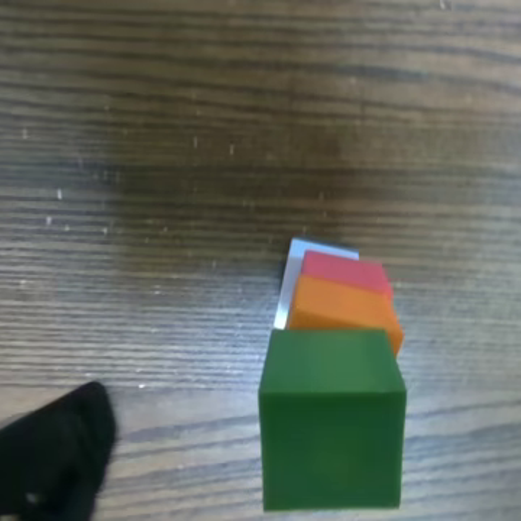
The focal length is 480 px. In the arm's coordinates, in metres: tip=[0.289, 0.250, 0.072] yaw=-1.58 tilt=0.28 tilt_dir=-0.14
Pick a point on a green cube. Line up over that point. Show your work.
Green cube: pixel (332, 418)
Spot straight below the gripper: (334, 410)
Error right in the picture ≈ -0.001 m
Error up in the picture ≈ 0.004 m
Picture right, in the arm's axes = (cos(yaw), sin(yaw)) = (cos(-1.58), sin(-1.58)) = (-0.009, -1.000)
Picture up, in the arm's axes = (-sin(yaw), cos(yaw)) = (1.000, -0.009)
Move = error right * picture right + error up * picture up = -0.001 * (-0.009, -1.000) + 0.004 * (1.000, -0.009) = (0.004, 0.001) m
Goal = tip + move = (0.289, 0.250) + (0.004, 0.001) = (0.293, 0.251) m
Length of the move = sqrt(0.004^2 + 0.001^2) = 0.004 m
Lined up to begin with (within 0.02 m)? 0.004 < 0.02, so yes
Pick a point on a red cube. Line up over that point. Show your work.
Red cube: pixel (345, 265)
Spot straight below the gripper: (334, 410)
Error right in the picture ≈ 0.004 m
Error up in the picture ≈ 0.018 m
Picture right, in the arm's axes = (cos(yaw), sin(yaw)) = (cos(-1.58), sin(-1.58)) = (-0.009, -1.000)
Picture up, in the arm's axes = (-sin(yaw), cos(yaw)) = (1.000, -0.009)
Move = error right * picture right + error up * picture up = 0.004 * (-0.009, -1.000) + 0.018 * (1.000, -0.009) = (0.018, -0.004) m
Goal = tip + move = (0.289, 0.250) + (0.018, -0.004) = (0.307, 0.246) m
Length of the move = sqrt(0.018^2 + (-0.004)^2) = 0.018 m
Lined up to begin with (within 0.02 m)? 0.018 < 0.02, so yes
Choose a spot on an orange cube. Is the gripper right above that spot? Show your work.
Orange cube: pixel (339, 307)
Spot straight below the gripper: (334, 410)
Error right in the picture ≈ 0.001 m
Error up in the picture ≈ 0.015 m
Picture right, in the arm's axes = (cos(yaw), sin(yaw)) = (cos(-1.58), sin(-1.58)) = (-0.009, -1.000)
Picture up, in the arm's axes = (-sin(yaw), cos(yaw)) = (1.000, -0.009)
Move = error right * picture right + error up * picture up = 0.001 * (-0.009, -1.000) + 0.015 * (1.000, -0.009) = (0.015, -0.001) m
Goal = tip + move = (0.289, 0.250) + (0.015, -0.001) = (0.304, 0.249) m
Length of the move = sqrt(0.015^2 + (-0.001)^2) = 0.015 m
Lined up (within 0.02 m)? 0.015 < 0.02, so yes
